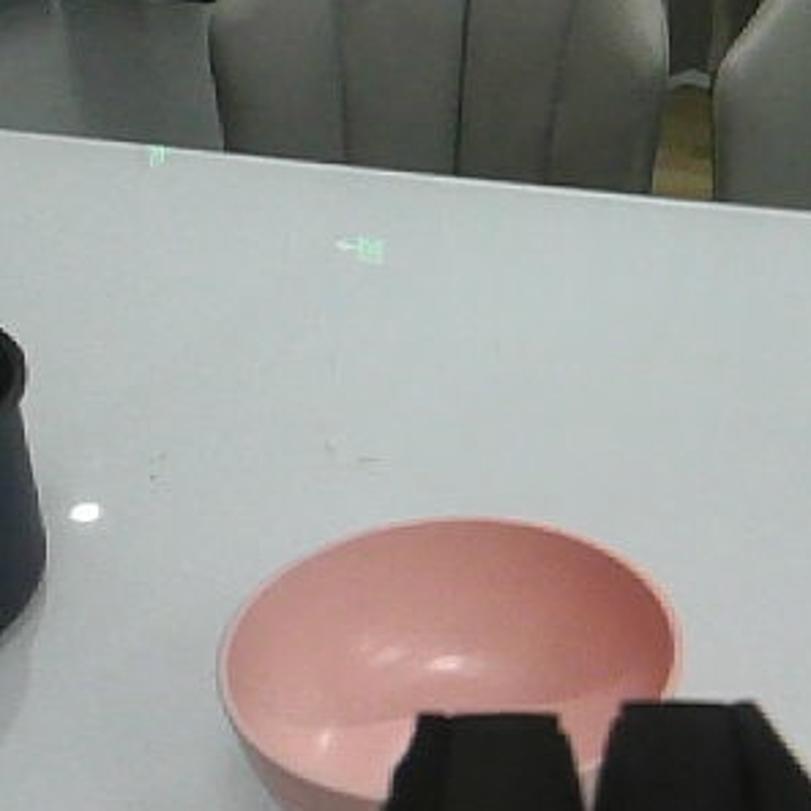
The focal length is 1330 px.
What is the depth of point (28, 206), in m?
0.903
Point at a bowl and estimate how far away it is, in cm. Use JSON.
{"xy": [440, 615], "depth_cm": 44.6}
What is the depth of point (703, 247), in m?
0.830
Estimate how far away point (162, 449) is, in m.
0.609
